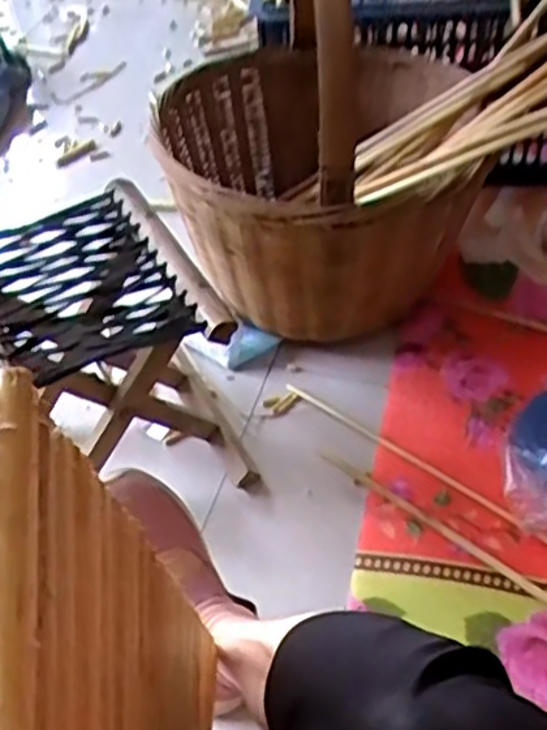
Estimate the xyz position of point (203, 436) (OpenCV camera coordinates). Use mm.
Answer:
(-80, 82, 922)

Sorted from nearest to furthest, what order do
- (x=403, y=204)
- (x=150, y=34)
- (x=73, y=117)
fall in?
(x=403, y=204) < (x=73, y=117) < (x=150, y=34)

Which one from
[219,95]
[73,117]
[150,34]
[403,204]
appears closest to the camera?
[403,204]

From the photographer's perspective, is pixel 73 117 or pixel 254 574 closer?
pixel 254 574

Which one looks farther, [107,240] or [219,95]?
[219,95]

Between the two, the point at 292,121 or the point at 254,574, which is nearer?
the point at 254,574

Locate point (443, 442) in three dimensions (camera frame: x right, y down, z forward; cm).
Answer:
(19.8, 9.0, 93.2)

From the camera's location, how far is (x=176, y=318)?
0.765 meters

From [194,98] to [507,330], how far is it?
0.498 m

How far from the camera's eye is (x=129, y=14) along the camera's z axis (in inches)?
61.15

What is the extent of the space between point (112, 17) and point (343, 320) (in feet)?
2.984

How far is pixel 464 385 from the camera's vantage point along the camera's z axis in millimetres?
1009

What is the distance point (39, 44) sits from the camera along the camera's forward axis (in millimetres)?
1502

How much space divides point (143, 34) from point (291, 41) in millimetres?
587

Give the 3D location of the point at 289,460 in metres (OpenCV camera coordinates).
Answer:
(0.019, 0.111, 0.927)

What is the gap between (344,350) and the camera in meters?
1.060

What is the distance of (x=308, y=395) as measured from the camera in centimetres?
100.1

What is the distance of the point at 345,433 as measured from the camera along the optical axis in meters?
0.954

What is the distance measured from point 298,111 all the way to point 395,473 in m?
0.491

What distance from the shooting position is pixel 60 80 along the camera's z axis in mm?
1443

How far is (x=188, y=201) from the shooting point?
3.001ft

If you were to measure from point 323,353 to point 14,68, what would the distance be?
0.812m

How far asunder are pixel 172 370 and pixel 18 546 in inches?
31.34
